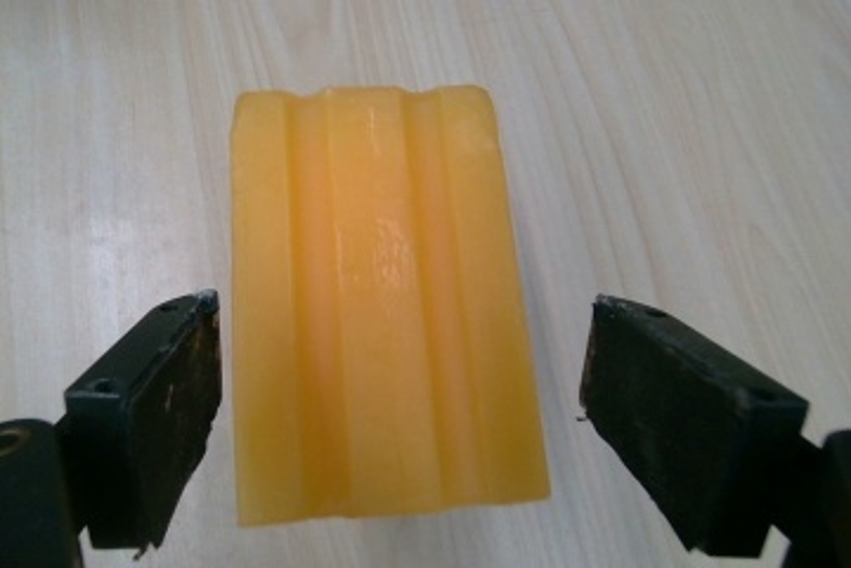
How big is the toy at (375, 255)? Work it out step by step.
True size ≈ 10.6 cm
Edges: (364, 88), (394, 513)
Apparent size = √((394 − 364)² + (513 − 88)²) = 426 px
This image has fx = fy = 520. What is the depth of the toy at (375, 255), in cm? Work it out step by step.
Distance = focal length × true size ÷ apparent size = 520 × 10.6 ÷ 426 = 12.9 cm
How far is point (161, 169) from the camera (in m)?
0.22
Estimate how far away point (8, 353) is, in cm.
20.2
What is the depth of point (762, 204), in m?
0.23
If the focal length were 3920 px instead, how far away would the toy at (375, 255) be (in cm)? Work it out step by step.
Distance = focal length × true size ÷ apparent size = 3920 × 10.6 ÷ 426 = 97.5 cm
